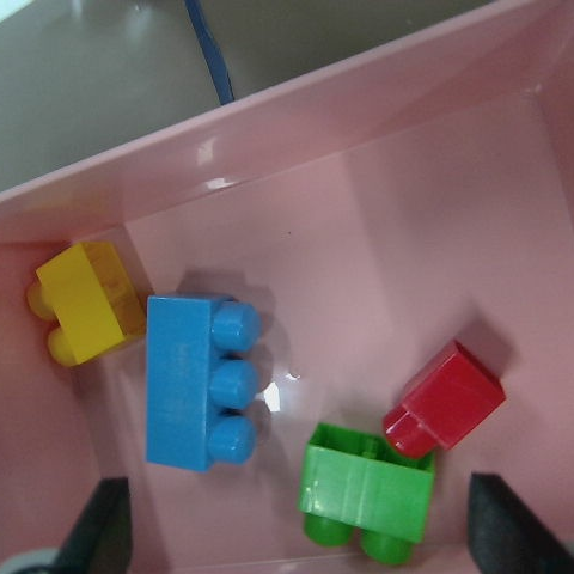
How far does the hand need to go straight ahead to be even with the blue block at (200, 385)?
Approx. 5.4 in.

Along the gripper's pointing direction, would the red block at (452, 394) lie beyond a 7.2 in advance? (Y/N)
N.

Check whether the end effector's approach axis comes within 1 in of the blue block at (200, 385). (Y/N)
N.

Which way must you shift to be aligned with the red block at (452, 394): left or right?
Right.

